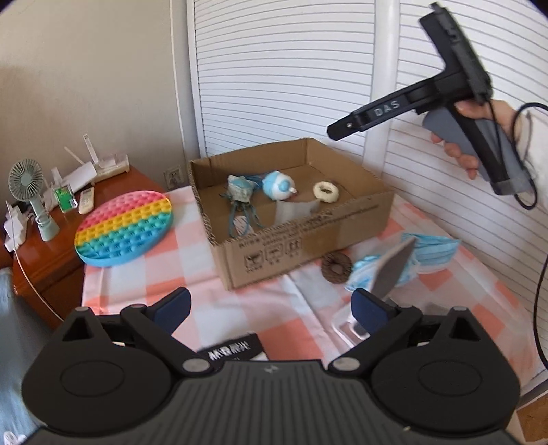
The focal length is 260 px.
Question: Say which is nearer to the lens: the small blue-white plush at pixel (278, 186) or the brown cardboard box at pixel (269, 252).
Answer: The brown cardboard box is the nearer one.

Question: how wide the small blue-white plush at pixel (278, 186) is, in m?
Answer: About 0.048 meters, judging by the image.

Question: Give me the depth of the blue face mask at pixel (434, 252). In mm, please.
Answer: Roughly 267 millimeters.

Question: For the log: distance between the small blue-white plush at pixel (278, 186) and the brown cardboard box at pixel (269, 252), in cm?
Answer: My estimate is 14.4 centimeters.

